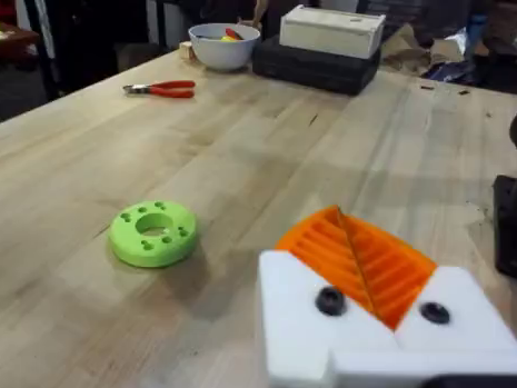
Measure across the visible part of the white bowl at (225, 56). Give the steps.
Real size ≈ 12.6 cm
Opposite edges: (192, 47), (254, 47)
Size in the image = 254 - 192 = 62 px
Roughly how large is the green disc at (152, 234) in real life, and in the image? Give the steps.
Real size ≈ 8.5 cm
Opposite edges: (109, 234), (196, 234)
Size in the image = 196 - 109 = 87 px
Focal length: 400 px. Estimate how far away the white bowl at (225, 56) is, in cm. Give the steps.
Depth = focal length * real size / size in the image = 400 * 12.6 / 62 = 81.3 cm
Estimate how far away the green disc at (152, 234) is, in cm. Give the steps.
Depth = focal length * real size / size in the image = 400 * 8.5 / 87 = 39.1 cm
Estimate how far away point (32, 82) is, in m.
3.284
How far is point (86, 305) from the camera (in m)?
0.353
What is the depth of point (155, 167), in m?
0.541
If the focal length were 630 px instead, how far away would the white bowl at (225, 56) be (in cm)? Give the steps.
Depth = focal length * real size / size in the image = 630 * 12.6 / 62 = 128.0 cm
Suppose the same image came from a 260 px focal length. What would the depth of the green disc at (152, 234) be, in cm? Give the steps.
Depth = focal length * real size / size in the image = 260 * 8.5 / 87 = 25.4 cm
